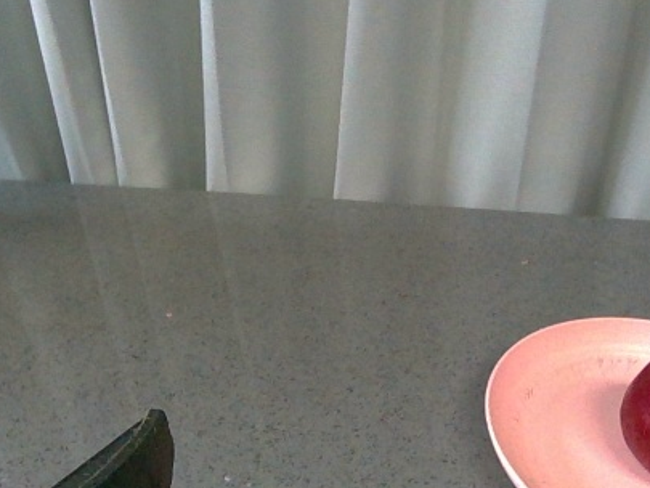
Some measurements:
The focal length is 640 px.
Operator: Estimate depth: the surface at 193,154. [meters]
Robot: I'd say 0.791 meters.
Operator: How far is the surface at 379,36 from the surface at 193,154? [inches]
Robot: Straight line: 10.8 inches.
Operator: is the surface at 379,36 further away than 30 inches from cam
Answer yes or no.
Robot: No.
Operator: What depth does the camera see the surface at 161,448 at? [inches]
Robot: Estimated at 3.8 inches.
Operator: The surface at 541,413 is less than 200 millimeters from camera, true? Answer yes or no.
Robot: No.
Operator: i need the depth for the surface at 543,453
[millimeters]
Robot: Depth: 381 millimeters.
